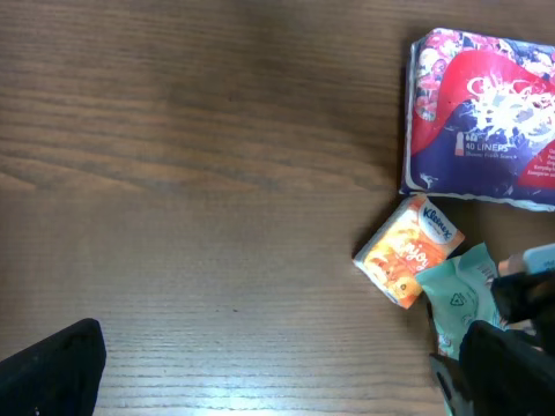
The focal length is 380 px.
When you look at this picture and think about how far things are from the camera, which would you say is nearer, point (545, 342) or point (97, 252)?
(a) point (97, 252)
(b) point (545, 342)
b
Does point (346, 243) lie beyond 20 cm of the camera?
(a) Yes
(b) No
a
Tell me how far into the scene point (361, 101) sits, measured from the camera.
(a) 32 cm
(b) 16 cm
a
